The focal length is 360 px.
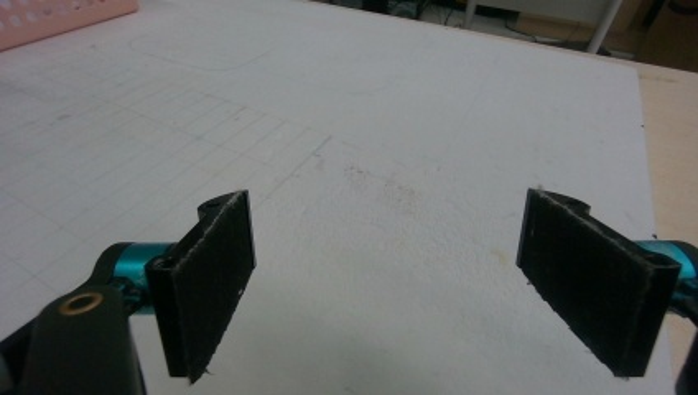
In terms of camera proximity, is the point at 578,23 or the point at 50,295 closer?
the point at 50,295

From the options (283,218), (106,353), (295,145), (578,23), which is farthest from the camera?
(578,23)

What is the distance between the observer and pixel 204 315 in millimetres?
71

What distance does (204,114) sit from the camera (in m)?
0.268

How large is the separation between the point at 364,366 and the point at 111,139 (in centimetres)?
22.4

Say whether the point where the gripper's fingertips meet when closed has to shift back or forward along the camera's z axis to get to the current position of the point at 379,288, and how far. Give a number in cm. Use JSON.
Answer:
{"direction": "forward", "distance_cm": 4.9}

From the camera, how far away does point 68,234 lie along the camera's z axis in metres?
0.181

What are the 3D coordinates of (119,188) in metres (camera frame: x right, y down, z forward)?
(-0.133, -0.005, 0.207)

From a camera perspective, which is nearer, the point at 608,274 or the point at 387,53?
the point at 608,274

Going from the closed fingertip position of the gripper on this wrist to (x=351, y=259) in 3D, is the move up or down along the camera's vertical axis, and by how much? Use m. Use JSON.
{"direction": "down", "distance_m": 0.024}

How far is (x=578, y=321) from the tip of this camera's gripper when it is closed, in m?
0.058

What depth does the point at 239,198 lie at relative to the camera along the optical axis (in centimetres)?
9.2

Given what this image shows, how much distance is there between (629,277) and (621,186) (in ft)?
0.635

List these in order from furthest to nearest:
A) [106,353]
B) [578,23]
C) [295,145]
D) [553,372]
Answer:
1. [578,23]
2. [295,145]
3. [553,372]
4. [106,353]

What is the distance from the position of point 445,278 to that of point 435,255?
0.044ft

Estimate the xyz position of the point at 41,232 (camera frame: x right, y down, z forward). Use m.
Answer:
(-0.157, 0.018, 0.182)

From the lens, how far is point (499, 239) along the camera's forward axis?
184 millimetres

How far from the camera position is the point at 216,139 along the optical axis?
0.245 m

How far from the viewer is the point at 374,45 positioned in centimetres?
37.4

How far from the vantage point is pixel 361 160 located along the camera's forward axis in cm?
23.0

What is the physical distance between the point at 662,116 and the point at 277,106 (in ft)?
1.018

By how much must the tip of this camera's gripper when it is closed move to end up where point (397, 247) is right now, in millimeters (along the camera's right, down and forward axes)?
(16, 19, 67)

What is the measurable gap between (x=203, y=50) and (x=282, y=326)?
0.312 meters

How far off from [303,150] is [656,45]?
225.5 centimetres

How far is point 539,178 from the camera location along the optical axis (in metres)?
0.221

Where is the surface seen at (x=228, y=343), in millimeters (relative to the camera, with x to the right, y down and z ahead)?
(-48, 58, 142)

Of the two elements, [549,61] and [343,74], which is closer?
[343,74]
